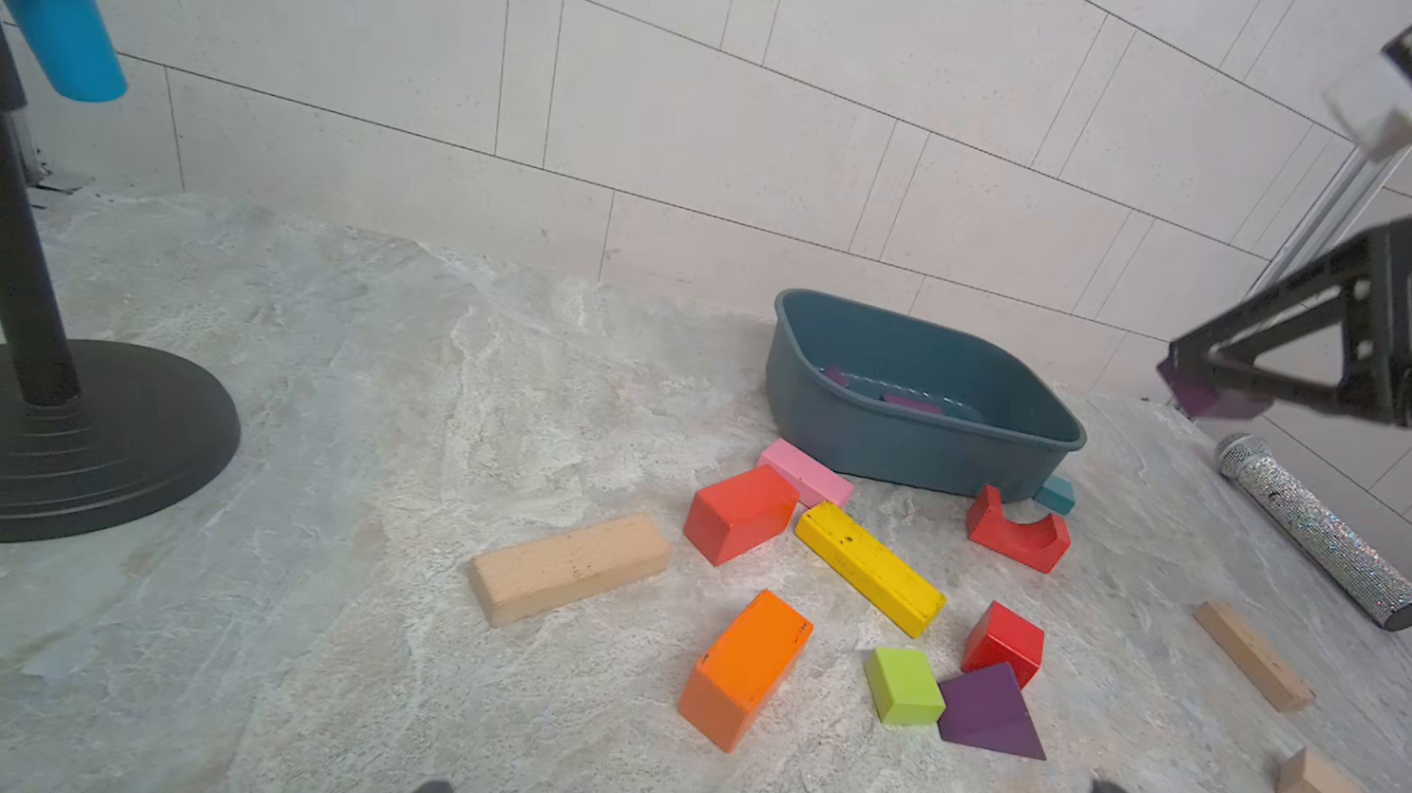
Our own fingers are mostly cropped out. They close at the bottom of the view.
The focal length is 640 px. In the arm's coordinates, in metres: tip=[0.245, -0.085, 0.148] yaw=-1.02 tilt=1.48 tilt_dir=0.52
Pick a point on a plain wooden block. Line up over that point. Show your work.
Plain wooden block: pixel (528, 578)
Going straight down, the gripper lands: below the image
Gap right in the image ≈ -0.072 m
Gap up in the image ≈ 0.158 m
Image right, in the arm's axes = (cos(yaw), sin(yaw)) = (cos(-1.02), sin(-1.02)) = (0.523, -0.852)
Image up, in the arm's axes = (-sin(yaw), cos(yaw)) = (0.852, 0.523)
Move = gap right × image right + gap up × image up = -0.072 × (0.523, -0.852) + 0.158 × (0.852, 0.523) = (0.097, 0.144) m
Goal = tip + move = (0.245, -0.085) + (0.097, 0.144) = (0.342, 0.059) m
Length of the move = √(0.097² + 0.144²) = 0.174 m
Already lined up (within 0.02 m)? 0.174 ≥ 0.02, so no
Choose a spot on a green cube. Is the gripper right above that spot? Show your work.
Green cube: pixel (908, 701)
Going straight down, the gripper lands: below the image
Gap right in the image ≈ 0.115 m
Gap up in the image ≈ 0.143 m
Image right, in the arm's axes = (cos(yaw), sin(yaw)) = (cos(-1.02), sin(-1.02)) = (0.523, -0.852)
Image up, in the arm's axes = (-sin(yaw), cos(yaw)) = (0.852, 0.523)
Move = gap right × image right + gap up × image up = 0.115 × (0.523, -0.852) + 0.143 × (0.852, 0.523) = (0.182, -0.023) m
Goal = tip + move = (0.245, -0.085) + (0.182, -0.023) = (0.427, -0.108) m
Length of the move = √(0.182² + (-0.023)²) = 0.183 m
Lined up (within 0.02 m)? 0.183 ≥ 0.02, so no
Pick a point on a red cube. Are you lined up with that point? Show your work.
Red cube: pixel (1003, 641)
Going straight down, the gripper lands: below the image
Gap right in the image ≈ 0.176 m
Gap up in the image ≈ 0.185 m
Image right, in the arm's axes = (cos(yaw), sin(yaw)) = (cos(-1.02), sin(-1.02)) = (0.523, -0.852)
Image up, in the arm's axes = (-sin(yaw), cos(yaw)) = (0.852, 0.523)
Move = gap right × image right + gap up × image up = 0.176 × (0.523, -0.852) + 0.185 × (0.852, 0.523) = (0.250, -0.053) m
Goal = tip + move = (0.245, -0.085) + (0.250, -0.053) = (0.495, -0.138) m
Length of the move = √(0.250² + (-0.053)²) = 0.256 m
Lined up (within 0.02 m)? 0.256 ≥ 0.02, so no
